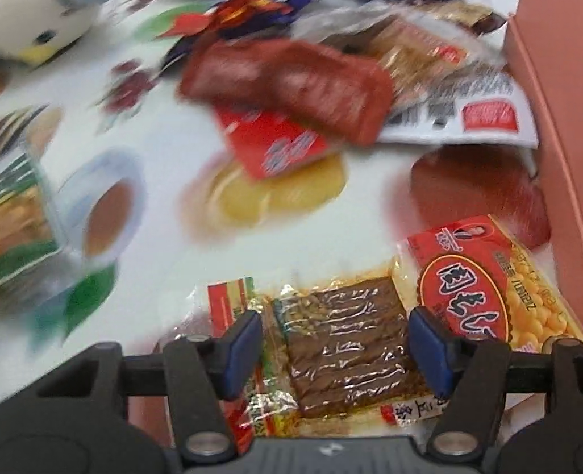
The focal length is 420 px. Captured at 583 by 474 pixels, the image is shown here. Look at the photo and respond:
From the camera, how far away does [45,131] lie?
0.268 meters

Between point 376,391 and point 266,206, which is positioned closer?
point 376,391

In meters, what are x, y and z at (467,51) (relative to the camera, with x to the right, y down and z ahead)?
(0.110, -0.118, 0.233)

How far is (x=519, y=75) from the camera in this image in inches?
10.23

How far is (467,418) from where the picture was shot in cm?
6.2

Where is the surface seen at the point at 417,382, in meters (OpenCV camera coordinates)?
(0.041, 0.049, 0.132)

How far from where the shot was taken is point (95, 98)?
284 mm

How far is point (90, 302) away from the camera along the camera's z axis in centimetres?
18.5

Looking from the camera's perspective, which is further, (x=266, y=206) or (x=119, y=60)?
(x=119, y=60)

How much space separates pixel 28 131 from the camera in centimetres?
27.1

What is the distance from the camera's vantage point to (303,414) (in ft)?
0.430

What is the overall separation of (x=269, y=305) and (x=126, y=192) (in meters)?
0.120

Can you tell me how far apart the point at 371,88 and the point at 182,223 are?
13.0 cm

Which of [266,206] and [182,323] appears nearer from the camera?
[182,323]

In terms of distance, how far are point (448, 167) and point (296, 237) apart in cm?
9.8

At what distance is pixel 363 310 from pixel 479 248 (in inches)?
2.35

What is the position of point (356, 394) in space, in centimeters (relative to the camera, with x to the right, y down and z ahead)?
(2.1, 5.2, 13.1)

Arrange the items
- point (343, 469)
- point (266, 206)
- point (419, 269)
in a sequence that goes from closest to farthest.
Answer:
point (343, 469)
point (419, 269)
point (266, 206)

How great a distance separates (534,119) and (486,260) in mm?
132

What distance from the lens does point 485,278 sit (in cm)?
14.8

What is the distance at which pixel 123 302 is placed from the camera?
184mm

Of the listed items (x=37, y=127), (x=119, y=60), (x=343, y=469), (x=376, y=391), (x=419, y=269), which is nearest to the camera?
(x=343, y=469)

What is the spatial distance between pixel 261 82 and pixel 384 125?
0.258ft
